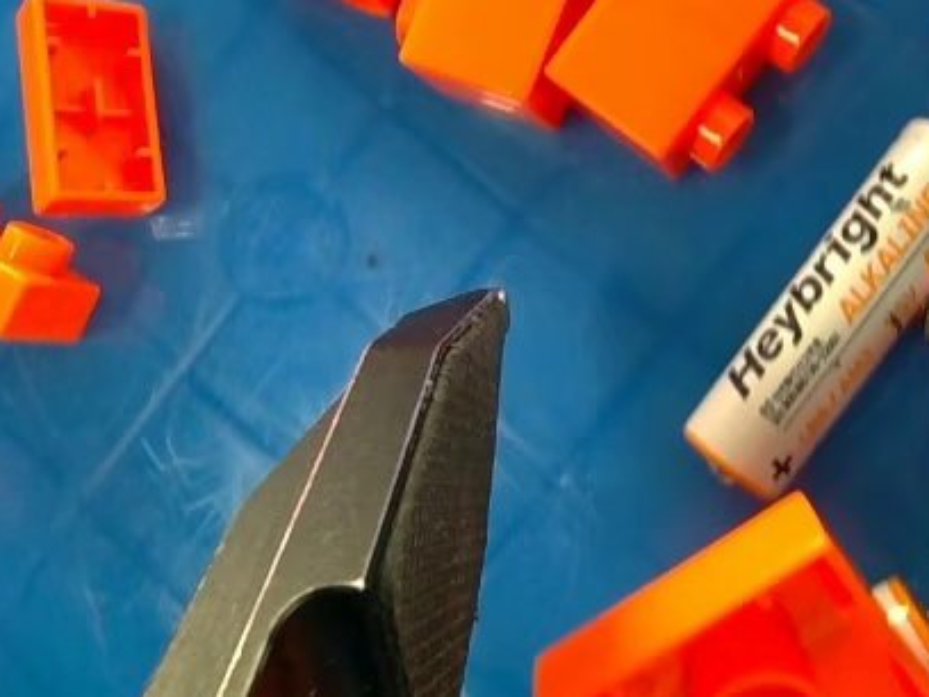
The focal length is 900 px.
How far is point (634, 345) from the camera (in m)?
0.135
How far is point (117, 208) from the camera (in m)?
0.152
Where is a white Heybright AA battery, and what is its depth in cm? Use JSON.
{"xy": [848, 306], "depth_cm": 11.7}
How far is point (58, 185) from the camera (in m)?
0.146
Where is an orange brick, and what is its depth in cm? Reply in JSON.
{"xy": [768, 677], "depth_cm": 9.4}
